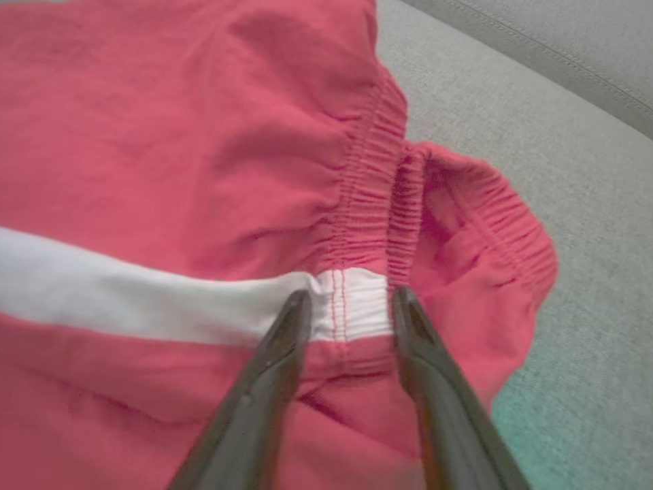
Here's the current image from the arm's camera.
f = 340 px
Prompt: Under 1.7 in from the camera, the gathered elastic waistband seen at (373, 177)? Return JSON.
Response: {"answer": false}

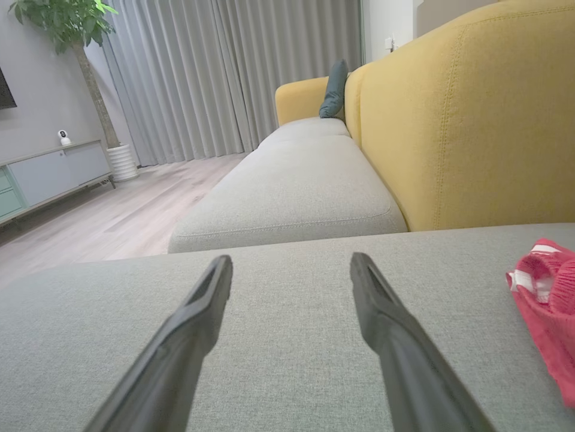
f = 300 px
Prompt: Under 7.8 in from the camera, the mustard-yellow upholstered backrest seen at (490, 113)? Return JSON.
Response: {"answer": false}

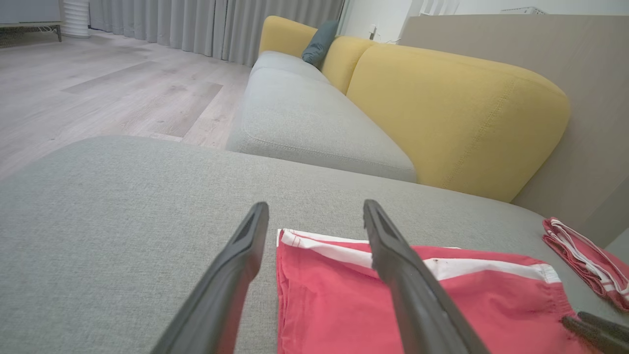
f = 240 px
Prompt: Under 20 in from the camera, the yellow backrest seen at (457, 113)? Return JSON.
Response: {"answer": false}

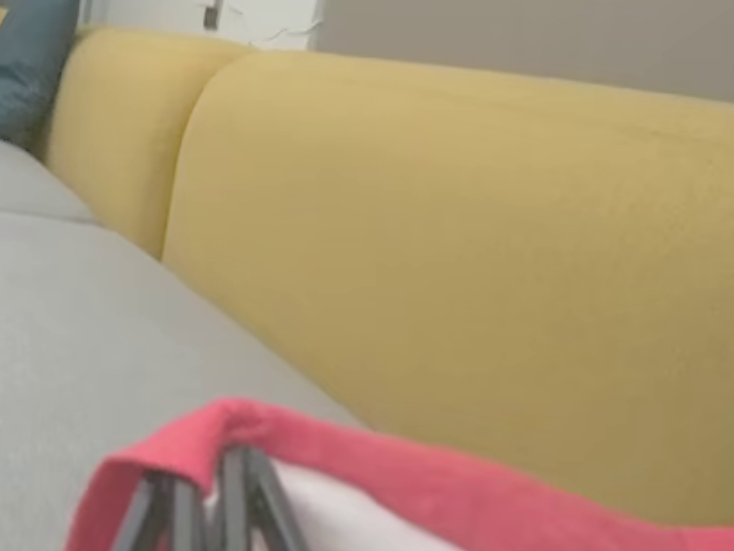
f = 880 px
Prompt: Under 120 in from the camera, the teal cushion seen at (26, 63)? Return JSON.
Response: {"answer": true}

